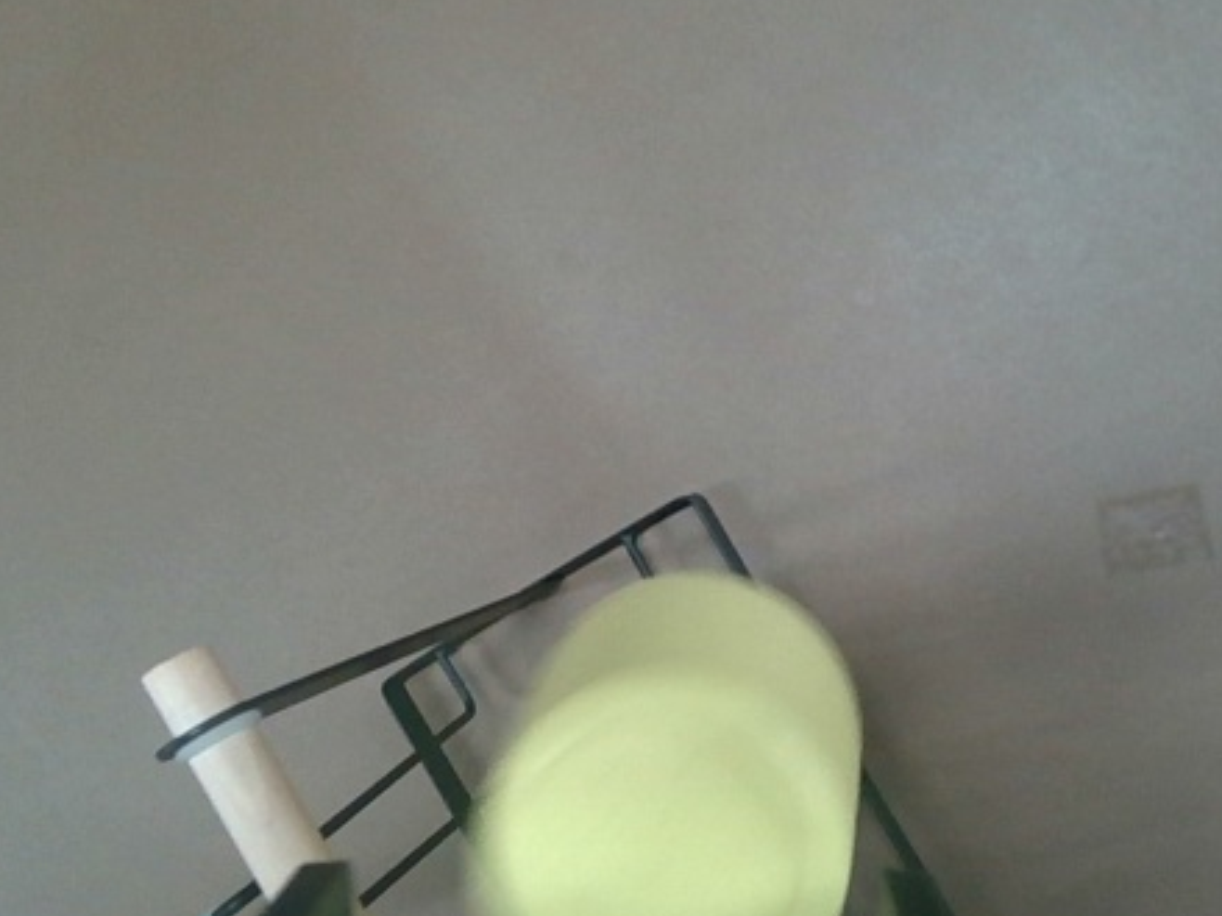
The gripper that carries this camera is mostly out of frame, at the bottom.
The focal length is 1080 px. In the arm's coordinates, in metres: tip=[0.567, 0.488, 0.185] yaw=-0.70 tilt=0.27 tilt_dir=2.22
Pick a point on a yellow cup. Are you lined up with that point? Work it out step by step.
Yellow cup: at (666, 811)
Spot straight below the gripper: (660, 860)
Offset right in the image ≈ 0.001 m
Offset up in the image ≈ 0.007 m
Image right, in the arm's axes = (cos(yaw), sin(yaw)) = (cos(-0.70), sin(-0.70)) = (0.765, -0.644)
Image up, in the arm's axes = (-sin(yaw), cos(yaw)) = (0.644, 0.765)
Move = offset right × image right + offset up × image up = 0.001 × (0.765, -0.644) + 0.007 × (0.644, 0.765) = (0.005, 0.005) m
Target = tip + move = (0.567, 0.488) + (0.005, 0.005) = (0.572, 0.493) m
Length of the move = √(0.005² + 0.005²) = 0.007 m
Lined up (within 0.02 m)? 0.007 < 0.02, so yes
